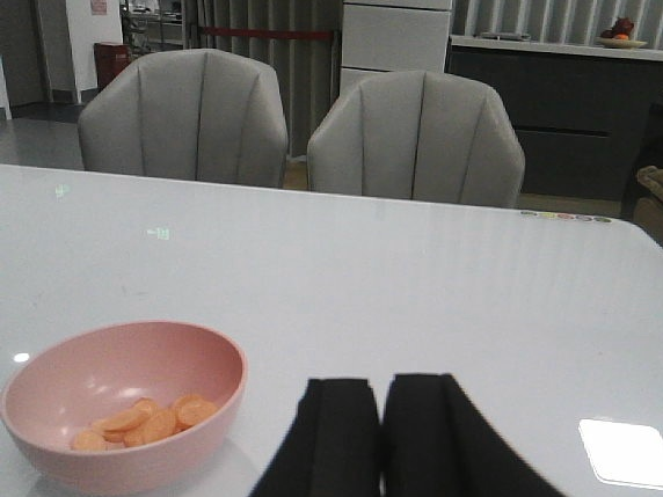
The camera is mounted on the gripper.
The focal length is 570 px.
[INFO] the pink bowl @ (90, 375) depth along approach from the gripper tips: 230 millimeters
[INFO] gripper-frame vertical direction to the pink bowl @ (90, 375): down
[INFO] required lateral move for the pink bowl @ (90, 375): left
